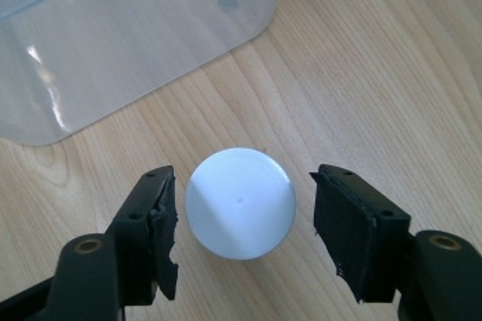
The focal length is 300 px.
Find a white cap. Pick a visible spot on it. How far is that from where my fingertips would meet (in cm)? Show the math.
Where the fingertips would meet: at (244, 184), depth ~ 11.2 cm
White cap: at (239, 191), depth ~ 10.8 cm
Forward = object depth - fingertip depth = 10.8 - 11.2 = -0.4 cm
Right of the fingertips ~ -0.2 cm
Down from the fingertips ~ 0.2 cm
Straight-line distance = sqrt(forward**2 + right**2 + down**2) = sqrt((-0.4)**2 + (-0.2)**2 + 0.2**2) = 0.5 cm
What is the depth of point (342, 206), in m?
0.082
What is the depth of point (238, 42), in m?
0.171
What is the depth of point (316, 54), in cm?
17.6
